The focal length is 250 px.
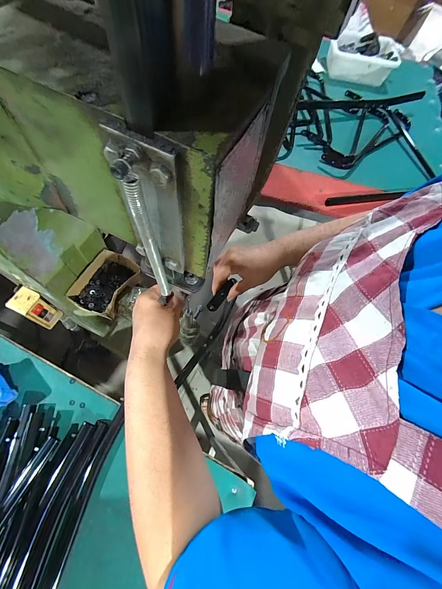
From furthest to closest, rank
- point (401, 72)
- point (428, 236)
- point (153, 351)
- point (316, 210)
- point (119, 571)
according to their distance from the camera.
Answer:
point (401, 72) → point (316, 210) → point (119, 571) → point (153, 351) → point (428, 236)

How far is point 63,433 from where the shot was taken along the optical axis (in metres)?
0.50

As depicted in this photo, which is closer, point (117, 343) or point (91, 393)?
point (91, 393)

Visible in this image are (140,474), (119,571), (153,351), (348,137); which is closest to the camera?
(140,474)

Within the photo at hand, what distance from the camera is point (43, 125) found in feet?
0.50

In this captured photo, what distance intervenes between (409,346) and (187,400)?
49.84 inches

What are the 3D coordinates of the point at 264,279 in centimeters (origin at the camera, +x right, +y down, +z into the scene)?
(7.2, -2.5, 42.3)

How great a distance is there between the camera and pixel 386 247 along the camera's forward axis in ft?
0.67

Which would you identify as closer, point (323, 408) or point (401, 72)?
point (323, 408)

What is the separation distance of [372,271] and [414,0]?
2826 millimetres

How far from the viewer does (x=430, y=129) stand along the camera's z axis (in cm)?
89.1

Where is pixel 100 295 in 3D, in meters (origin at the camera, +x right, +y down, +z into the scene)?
(-0.268, 0.003, 0.565)

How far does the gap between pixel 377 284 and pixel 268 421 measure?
139 mm

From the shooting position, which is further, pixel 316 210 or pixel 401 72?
pixel 401 72

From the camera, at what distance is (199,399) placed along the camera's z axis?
52.21 inches

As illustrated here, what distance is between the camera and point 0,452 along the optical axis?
450 mm

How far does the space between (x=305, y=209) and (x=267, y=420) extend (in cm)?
62.6

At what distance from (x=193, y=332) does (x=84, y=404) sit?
0.27 metres

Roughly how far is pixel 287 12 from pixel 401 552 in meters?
0.32

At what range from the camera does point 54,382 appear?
1.748 ft

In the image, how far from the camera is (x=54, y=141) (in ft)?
0.52

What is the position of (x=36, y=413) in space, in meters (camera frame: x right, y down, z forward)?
(-0.361, 0.232, 0.495)

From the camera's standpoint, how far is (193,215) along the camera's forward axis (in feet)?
0.52
